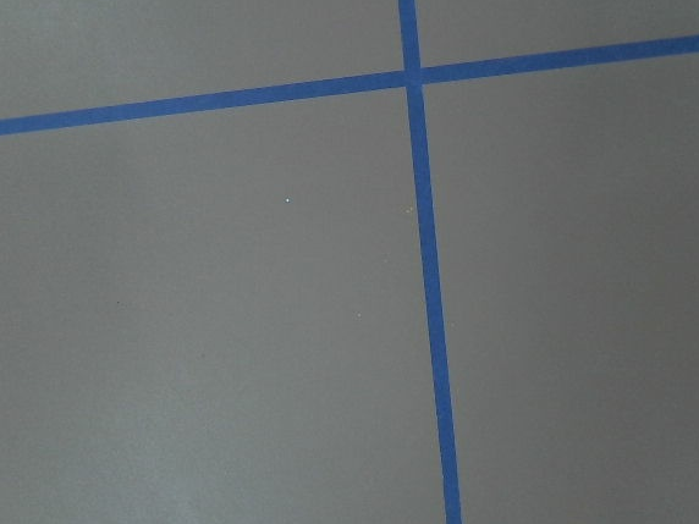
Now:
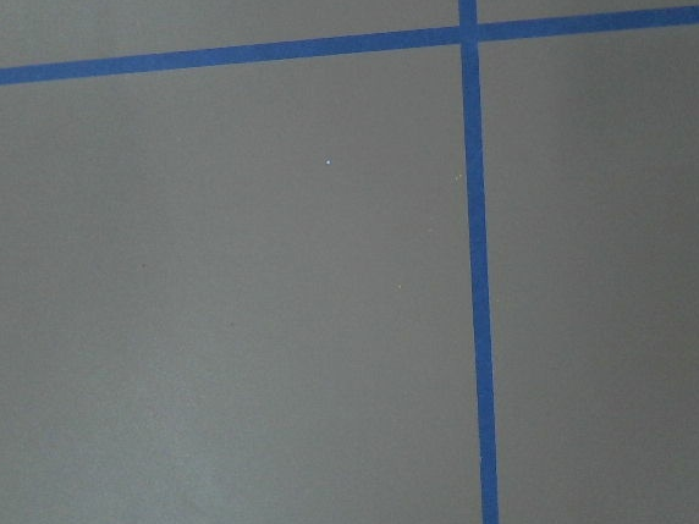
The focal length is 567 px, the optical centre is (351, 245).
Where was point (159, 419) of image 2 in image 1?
[137, 448]
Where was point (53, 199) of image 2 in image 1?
[33, 242]
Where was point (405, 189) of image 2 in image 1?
[361, 223]
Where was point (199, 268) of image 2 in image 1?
[171, 302]
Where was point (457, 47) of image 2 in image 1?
[403, 89]
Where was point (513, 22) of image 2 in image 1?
[454, 65]
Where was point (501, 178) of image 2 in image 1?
[450, 210]
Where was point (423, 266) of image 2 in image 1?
[381, 294]
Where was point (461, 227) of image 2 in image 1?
[415, 257]
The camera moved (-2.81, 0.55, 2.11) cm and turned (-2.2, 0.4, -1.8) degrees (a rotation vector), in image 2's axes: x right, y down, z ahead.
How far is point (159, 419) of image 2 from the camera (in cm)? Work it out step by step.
Same point in image 1: (137, 448)
Lens distortion: small
Corrected for the turn = (137, 448) rotated by (2.2, -0.4, 1.8) degrees = (129, 417)
Shift in x = 129 - 159 = -30 px
Pixels from centre = 129 - 351 = -222 px
Depth = (focal length · move right - pixels from centre · move ahead) / shift = (567 · (-2.81) - (-222) · 2.11) / (-30) = (-1593.27 - (-468.42)) / (-30) = -1124.85 / (-30) = 37.5 cm
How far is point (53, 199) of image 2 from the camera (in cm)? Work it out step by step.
Same point in image 1: (33, 242)
Lens distortion: small
Corrected for the turn = (33, 242) rotated by (2.2, -0.4, 1.8) degrees = (28, 210)
Shift in x = 28 - 53 = -25 px
Pixels from centre = 28 - 351 = -323 px
Depth = (focal length · move right - pixels from centre · move ahead) / shift = (567 · (-2.81) - (-323) · 2.11) / (-25) = (-1593.27 - (-681.53)) / (-25) = -911.74 / (-25) = 36.5 cm
